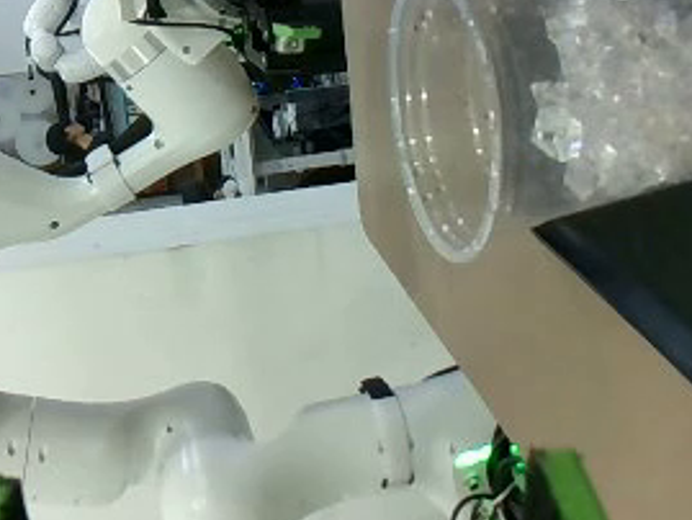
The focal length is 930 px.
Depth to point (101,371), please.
~194.4 cm
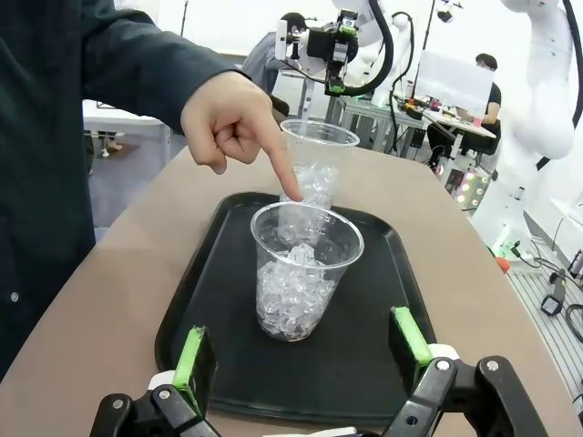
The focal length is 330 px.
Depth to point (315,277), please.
~23.8 cm
